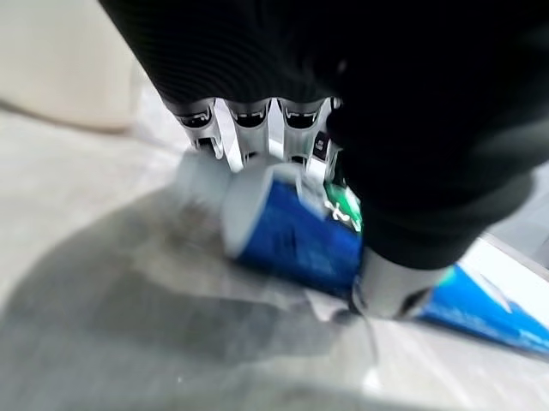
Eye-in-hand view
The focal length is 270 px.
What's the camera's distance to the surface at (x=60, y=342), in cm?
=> The depth is 10 centimeters.
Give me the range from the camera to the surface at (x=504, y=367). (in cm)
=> 16 centimeters or so.
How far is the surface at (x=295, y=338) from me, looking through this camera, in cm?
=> Around 12 centimeters.
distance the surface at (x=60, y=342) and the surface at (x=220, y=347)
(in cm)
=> Roughly 6 centimeters in a straight line.
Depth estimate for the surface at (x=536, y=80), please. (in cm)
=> About 4 centimeters.
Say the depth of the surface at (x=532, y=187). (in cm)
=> It's 6 centimeters away.
